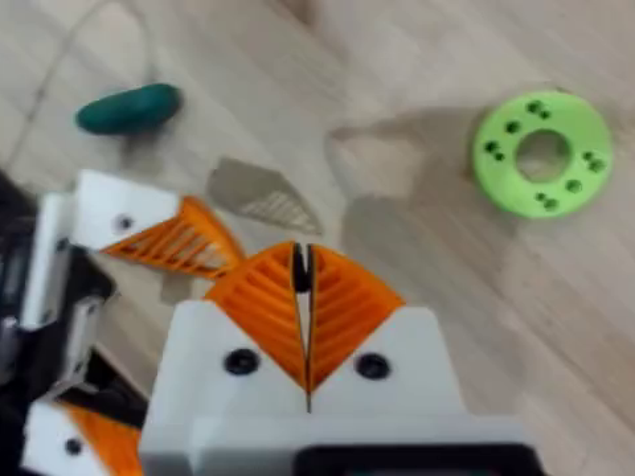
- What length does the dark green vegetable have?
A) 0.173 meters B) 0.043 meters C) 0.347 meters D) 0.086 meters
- D
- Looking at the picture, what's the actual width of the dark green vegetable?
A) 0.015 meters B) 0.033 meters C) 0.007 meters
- B
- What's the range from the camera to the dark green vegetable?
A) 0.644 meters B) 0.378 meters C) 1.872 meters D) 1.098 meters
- B
